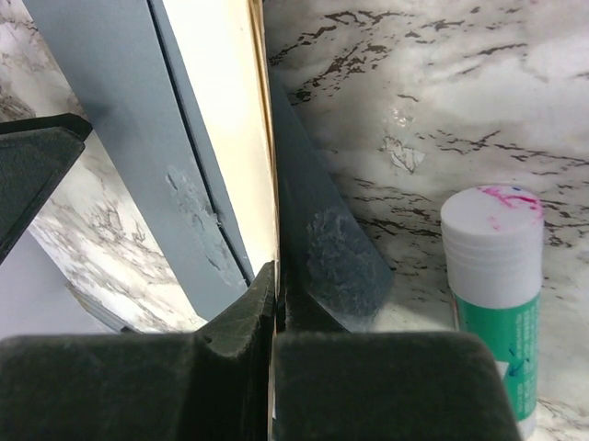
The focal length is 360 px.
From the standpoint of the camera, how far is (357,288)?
13.0 centimetres

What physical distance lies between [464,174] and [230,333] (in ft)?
0.218

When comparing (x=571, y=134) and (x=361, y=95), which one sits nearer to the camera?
(x=571, y=134)

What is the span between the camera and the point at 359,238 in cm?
11.8

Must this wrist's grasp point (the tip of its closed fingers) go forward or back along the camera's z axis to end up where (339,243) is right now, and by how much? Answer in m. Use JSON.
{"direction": "back", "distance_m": 0.026}

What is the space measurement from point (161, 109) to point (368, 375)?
0.142 meters

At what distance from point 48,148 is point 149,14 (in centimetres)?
6.8

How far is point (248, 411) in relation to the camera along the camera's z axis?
0.058m

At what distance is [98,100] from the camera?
0.173 metres

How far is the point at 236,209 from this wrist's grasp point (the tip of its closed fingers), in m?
0.032

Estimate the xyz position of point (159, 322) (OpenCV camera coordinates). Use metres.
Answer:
(-0.145, 0.105, 0.379)

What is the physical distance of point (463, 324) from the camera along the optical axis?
0.090m

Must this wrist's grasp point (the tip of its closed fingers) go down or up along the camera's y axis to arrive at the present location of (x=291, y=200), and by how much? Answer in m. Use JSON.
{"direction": "up", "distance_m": 0.027}

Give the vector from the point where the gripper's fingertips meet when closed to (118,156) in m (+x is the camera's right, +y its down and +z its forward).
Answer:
(-0.092, -0.056, 0.047)

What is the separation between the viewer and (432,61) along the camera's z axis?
7.6 centimetres

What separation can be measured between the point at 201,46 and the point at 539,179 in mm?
101

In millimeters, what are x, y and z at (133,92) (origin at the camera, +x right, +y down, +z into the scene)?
(-69, -55, 150)

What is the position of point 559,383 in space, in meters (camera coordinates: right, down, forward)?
(0.079, 0.049, 0.108)

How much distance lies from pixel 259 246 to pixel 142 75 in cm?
8.3

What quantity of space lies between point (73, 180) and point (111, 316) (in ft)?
1.168

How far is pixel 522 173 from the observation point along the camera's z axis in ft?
0.259

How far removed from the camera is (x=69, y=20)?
14.8cm

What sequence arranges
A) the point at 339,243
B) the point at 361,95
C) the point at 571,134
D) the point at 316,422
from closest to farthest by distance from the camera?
the point at 316,422
the point at 571,134
the point at 361,95
the point at 339,243

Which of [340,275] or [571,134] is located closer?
[571,134]

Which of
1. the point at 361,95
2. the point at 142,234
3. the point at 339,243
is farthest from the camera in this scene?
the point at 142,234

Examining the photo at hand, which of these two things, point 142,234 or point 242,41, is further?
point 142,234

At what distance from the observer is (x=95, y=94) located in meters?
0.172
